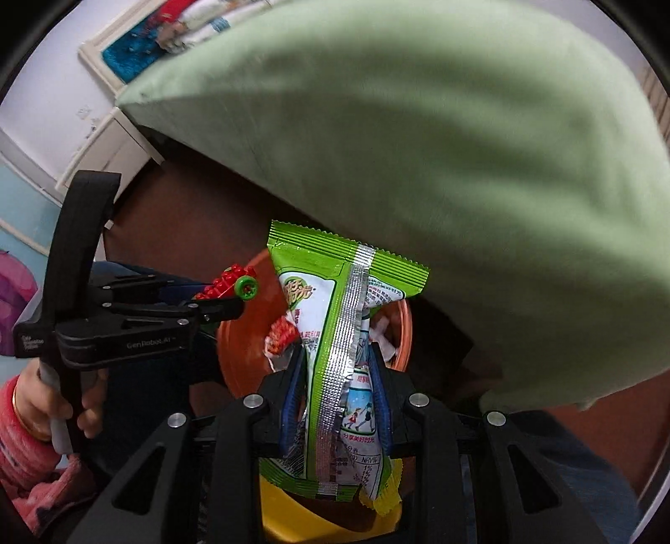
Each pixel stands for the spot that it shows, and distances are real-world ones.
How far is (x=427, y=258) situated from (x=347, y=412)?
6.00 inches

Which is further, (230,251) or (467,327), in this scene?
(230,251)

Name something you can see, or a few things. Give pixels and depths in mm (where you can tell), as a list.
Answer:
- bin (242, 338): 345 mm
- green snack packet (335, 334)

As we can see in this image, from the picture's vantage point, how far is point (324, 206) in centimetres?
29.0

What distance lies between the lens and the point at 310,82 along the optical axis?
141 mm

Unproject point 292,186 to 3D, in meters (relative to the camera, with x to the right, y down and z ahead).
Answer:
(-0.058, -0.135, 0.310)

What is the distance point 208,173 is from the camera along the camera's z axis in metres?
0.934

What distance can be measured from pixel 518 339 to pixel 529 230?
0.387 ft

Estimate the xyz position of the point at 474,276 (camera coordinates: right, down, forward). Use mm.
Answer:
(99, -10, 167)

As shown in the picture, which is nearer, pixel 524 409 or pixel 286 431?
pixel 286 431

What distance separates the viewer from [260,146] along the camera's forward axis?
0.903 ft

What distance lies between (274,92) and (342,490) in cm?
28.1

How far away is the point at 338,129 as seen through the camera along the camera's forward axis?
166mm

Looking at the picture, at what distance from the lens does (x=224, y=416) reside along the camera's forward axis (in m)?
0.069

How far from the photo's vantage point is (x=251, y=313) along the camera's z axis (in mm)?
360

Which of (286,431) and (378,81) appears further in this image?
(378,81)

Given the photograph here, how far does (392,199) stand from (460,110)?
0.308 ft

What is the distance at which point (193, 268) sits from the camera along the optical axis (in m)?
0.755
